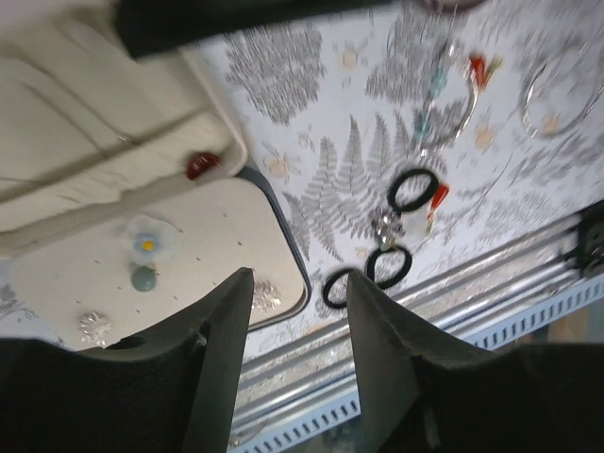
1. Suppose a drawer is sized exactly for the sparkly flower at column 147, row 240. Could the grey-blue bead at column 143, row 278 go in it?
Yes.
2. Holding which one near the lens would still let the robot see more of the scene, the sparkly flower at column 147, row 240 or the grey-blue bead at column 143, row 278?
The grey-blue bead.
